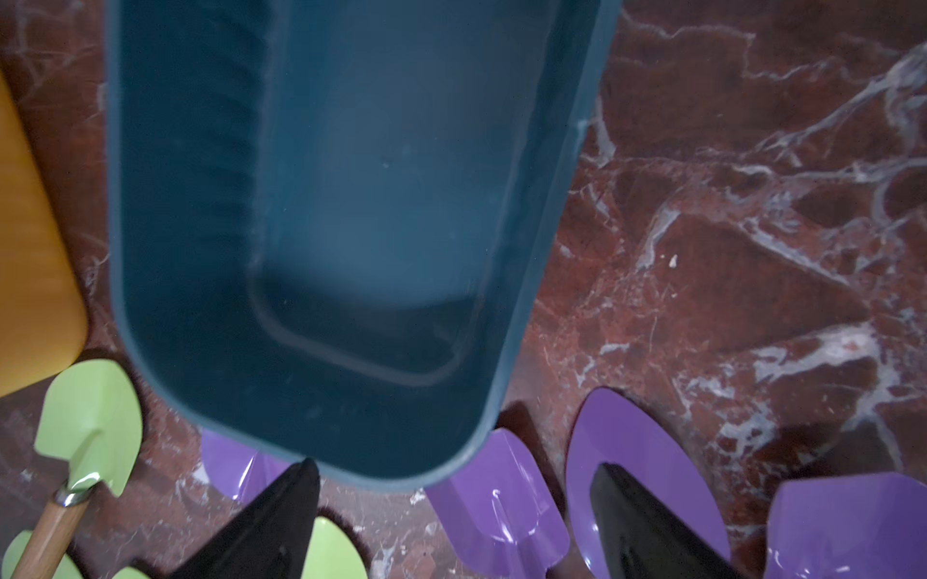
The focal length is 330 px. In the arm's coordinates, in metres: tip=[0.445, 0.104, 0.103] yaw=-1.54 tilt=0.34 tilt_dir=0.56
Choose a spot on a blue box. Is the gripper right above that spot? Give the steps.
Blue box: at (351, 201)
Going straight down, the gripper lands at: (468, 421)
Error right in the image ≈ -0.073 m
Error up in the image ≈ 0.080 m
Image right, in the arm's axes = (cos(yaw), sin(yaw)) = (cos(-1.54), sin(-1.54)) = (0.031, -1.000)
Image up, in the arm's axes = (-sin(yaw), cos(yaw)) = (1.000, 0.031)
Move = error right · image right + error up · image up = -0.073 · (0.031, -1.000) + 0.080 · (1.000, 0.031) = (0.078, 0.075) m
Goal = tip + move = (0.445, 0.104) + (0.078, 0.075) = (0.523, 0.179) m
Distance to move = √(0.078² + 0.075²) = 0.108 m
Lined up (within 0.02 m)? 0.108 ≥ 0.02, so no
